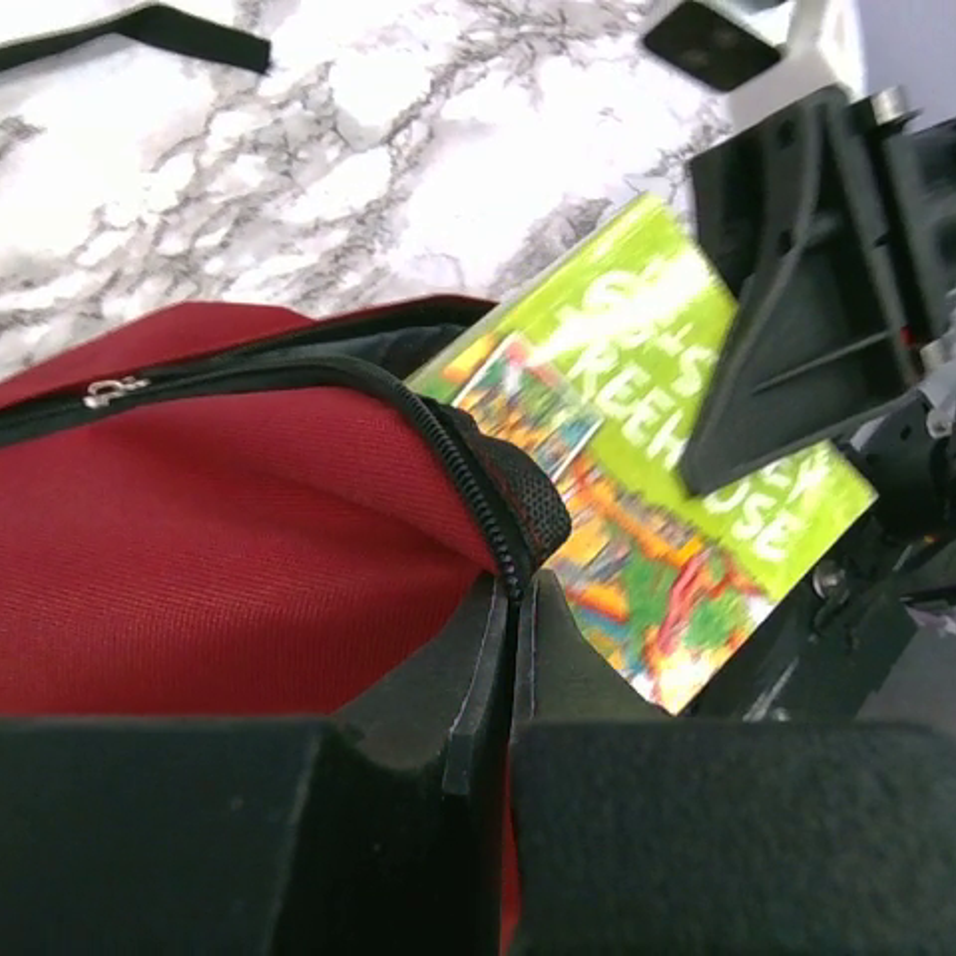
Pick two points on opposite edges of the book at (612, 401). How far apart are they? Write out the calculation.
Real size ~ 12.5 cm
Edges: (529, 285), (766, 615)
Size in pixels = sqrt((766 - 529)**2 + (615 - 285)**2) = 406 px
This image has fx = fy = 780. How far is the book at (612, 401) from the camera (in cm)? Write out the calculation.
Distance = focal length * real size / size in pixels = 780 * 12.5 / 406 = 24.0 cm
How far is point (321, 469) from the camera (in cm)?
15.0
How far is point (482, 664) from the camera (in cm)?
9.6
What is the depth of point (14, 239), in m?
0.338
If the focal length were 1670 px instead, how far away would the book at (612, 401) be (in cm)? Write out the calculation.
Distance = focal length * real size / size in pixels = 1670 * 12.5 / 406 = 51.4 cm
